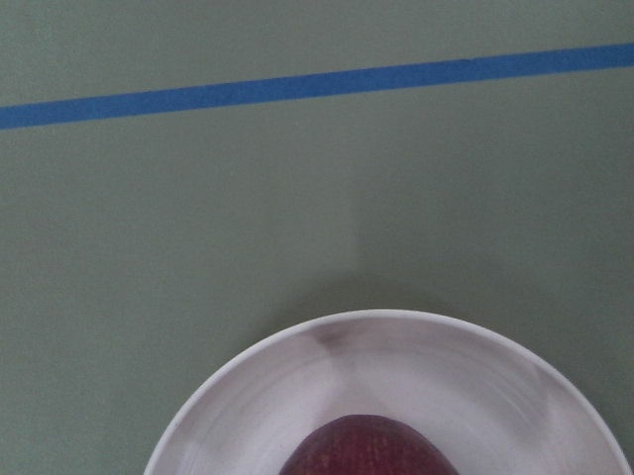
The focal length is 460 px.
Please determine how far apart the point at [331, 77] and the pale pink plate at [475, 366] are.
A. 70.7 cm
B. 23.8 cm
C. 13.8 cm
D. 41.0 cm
C.
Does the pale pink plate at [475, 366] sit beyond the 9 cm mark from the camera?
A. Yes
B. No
A.
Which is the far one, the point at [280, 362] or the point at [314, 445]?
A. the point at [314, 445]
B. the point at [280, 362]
B.
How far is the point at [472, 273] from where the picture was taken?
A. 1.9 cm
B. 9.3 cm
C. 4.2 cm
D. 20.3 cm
D.
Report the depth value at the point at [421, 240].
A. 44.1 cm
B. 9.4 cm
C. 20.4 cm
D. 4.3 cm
C.
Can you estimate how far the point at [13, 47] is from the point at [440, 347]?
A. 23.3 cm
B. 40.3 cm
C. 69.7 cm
A.
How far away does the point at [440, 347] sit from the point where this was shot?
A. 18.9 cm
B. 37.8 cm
A.
